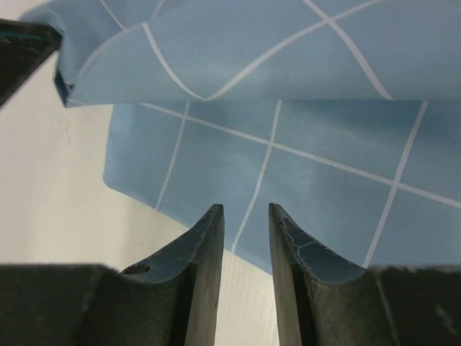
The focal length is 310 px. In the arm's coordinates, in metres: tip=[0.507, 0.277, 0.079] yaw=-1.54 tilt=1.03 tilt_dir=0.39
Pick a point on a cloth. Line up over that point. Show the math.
Cloth: pixel (320, 166)
Going straight down, the gripper lands at: (295, 203)
Gap right in the picture ≈ 0.017 m
Gap up in the picture ≈ 0.024 m
Picture right, in the arm's axes = (cos(yaw), sin(yaw)) = (cos(-1.54), sin(-1.54)) = (0.031, -1.000)
Picture up, in the arm's axes = (-sin(yaw), cos(yaw)) = (1.000, 0.031)
Move = gap right · picture right + gap up · picture up = 0.017 · (0.031, -1.000) + 0.024 · (1.000, 0.031) = (0.025, -0.016) m
New position = tip + move = (0.507, 0.277) + (0.025, -0.016) = (0.532, 0.261) m
Length of the move = √(0.025² + (-0.016)²) = 0.030 m
Lined up already (within 0.02 m)? 0.030 ≥ 0.02, so no
